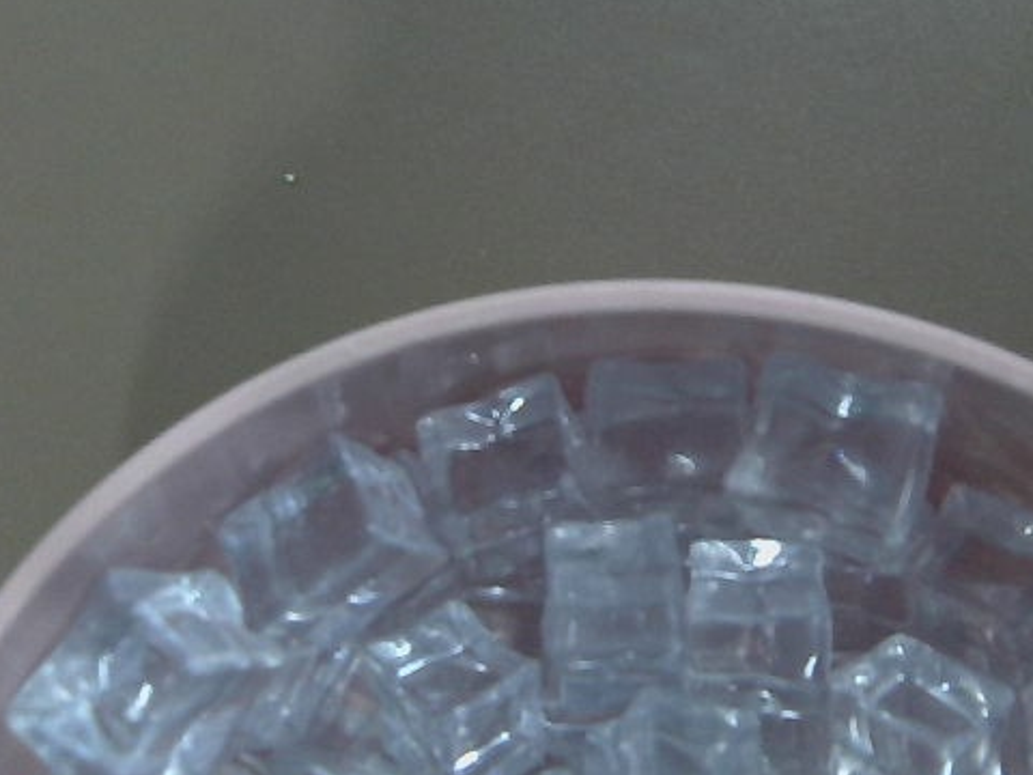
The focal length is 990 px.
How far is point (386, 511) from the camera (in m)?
0.14
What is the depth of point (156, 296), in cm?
21.3
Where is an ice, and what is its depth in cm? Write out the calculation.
Pixel: (614, 575)
Edge pixels: (606, 521), (620, 708)
Span in pixels = √((620 - 606)² + (708 - 521)²) = 188 px
True span ≈ 3.0 cm
Depth = focal length × true span / span in pixels = 990 × 3.0 / 188 = 15.8 cm
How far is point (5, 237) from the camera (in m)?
0.21
